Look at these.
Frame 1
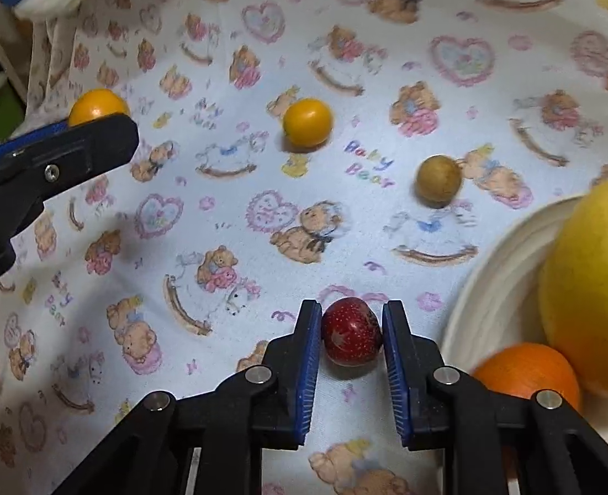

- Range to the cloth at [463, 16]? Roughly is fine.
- about 123 mm
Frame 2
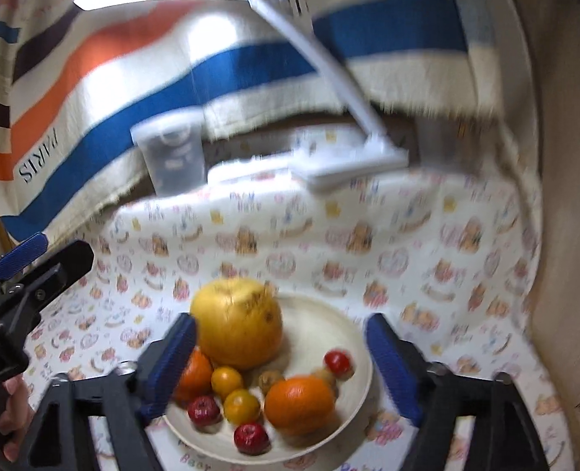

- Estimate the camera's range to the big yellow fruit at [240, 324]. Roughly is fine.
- about 193 mm
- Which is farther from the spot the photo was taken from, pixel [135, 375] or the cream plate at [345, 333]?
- the cream plate at [345, 333]
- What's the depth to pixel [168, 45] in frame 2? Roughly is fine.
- about 269 mm
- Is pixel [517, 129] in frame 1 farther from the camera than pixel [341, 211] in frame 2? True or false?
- false
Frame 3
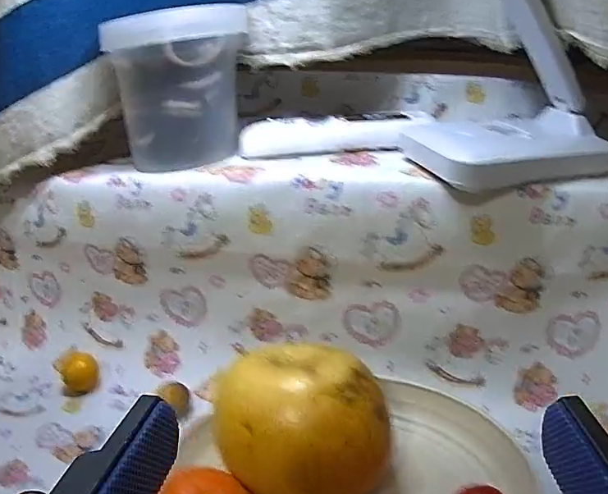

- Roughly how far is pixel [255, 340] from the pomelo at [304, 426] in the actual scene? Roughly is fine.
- about 143 mm
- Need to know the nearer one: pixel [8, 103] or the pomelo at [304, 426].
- the pomelo at [304, 426]
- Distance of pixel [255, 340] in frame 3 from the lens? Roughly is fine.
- about 344 mm
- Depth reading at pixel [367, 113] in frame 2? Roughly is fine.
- about 257 mm
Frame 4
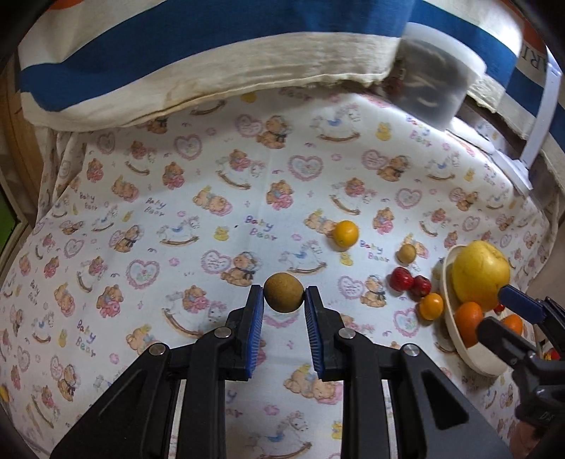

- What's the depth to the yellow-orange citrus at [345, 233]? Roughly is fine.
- about 217 mm
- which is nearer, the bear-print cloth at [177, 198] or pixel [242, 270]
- pixel [242, 270]
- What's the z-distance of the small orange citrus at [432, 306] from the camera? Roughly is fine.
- about 171 mm
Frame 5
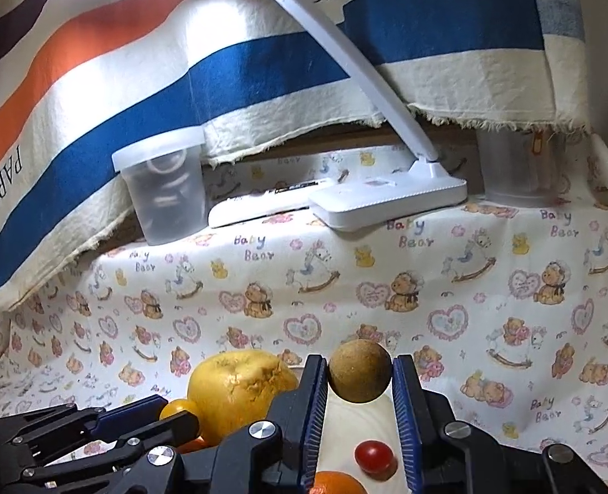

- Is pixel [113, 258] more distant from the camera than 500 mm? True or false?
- false
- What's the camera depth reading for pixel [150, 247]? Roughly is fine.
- about 339 mm
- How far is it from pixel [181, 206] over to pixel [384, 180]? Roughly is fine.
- about 201 mm
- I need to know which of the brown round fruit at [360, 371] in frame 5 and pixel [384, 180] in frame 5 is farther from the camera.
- pixel [384, 180] in frame 5
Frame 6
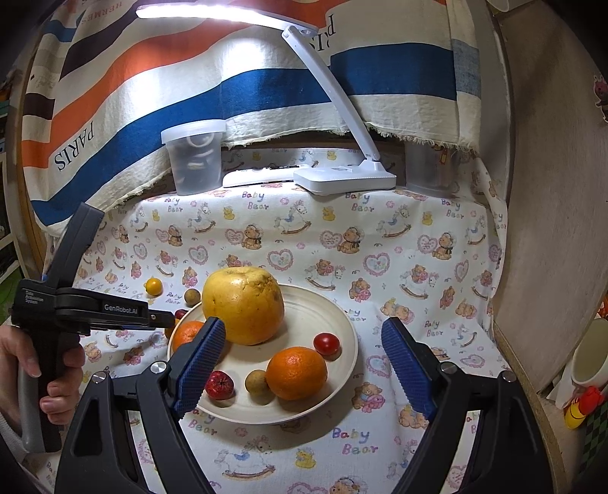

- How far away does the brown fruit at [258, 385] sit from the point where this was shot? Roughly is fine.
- about 175 mm
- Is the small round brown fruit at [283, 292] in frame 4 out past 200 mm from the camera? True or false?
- false
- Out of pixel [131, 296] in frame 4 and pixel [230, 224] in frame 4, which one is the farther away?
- pixel [230, 224] in frame 4
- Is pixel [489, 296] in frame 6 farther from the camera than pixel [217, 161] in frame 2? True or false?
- false
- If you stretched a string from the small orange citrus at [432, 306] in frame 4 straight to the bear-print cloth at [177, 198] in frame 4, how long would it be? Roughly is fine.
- about 308 mm
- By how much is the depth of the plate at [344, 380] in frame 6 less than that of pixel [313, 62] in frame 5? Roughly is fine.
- 153 mm
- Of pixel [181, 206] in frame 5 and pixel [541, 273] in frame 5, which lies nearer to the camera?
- pixel [541, 273] in frame 5
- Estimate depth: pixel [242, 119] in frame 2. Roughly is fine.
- about 288 mm
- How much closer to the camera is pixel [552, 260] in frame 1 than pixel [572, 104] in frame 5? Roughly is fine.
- 47 mm
